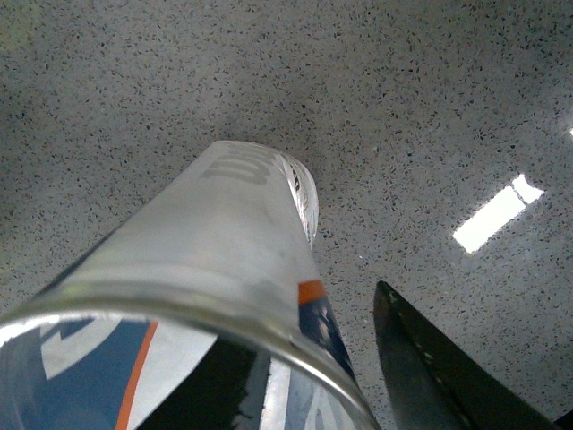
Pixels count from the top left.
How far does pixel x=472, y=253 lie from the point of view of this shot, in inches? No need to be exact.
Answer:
10 in.
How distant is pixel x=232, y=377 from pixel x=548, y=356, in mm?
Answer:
302 mm.
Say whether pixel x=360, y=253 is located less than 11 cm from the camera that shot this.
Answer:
No.
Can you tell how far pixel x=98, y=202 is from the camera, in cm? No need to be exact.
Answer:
26 cm.
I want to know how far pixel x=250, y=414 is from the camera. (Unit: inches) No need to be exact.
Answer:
3 in.
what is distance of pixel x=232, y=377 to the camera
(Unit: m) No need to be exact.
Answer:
0.06 m.
